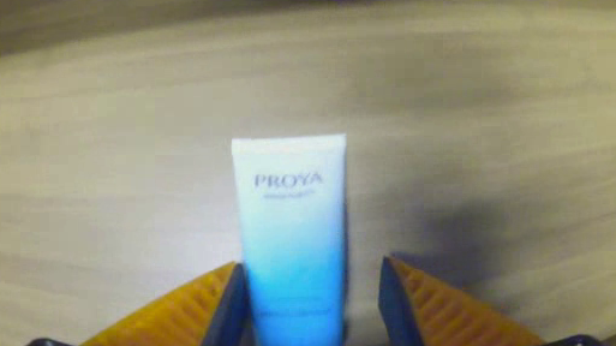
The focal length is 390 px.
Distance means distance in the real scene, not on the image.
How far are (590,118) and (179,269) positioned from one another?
0.739 feet

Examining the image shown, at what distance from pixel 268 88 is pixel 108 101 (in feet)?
0.281

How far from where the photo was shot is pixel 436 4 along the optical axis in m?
0.189

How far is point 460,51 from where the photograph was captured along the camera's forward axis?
7.20 inches

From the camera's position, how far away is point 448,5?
189 mm

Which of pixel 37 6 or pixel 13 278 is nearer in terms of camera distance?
pixel 13 278

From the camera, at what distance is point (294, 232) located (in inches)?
5.59

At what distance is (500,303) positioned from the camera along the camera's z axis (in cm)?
15.7

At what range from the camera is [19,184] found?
0.175 metres

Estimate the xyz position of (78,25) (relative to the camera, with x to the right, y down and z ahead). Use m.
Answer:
(-0.142, -0.098, 0.195)

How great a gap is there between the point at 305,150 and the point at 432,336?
8.7 cm

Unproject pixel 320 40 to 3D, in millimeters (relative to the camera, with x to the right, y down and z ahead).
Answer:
(6, -76, 187)

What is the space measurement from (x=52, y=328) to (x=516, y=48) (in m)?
0.301

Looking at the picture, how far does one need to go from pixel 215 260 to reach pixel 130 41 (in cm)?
14.0

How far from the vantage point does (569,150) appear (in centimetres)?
17.0

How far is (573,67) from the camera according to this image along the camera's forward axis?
0.585 ft

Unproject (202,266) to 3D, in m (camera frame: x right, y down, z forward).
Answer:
(-0.046, 0.048, 0.166)

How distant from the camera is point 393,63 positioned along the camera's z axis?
0.183 m

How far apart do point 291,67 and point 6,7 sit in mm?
232
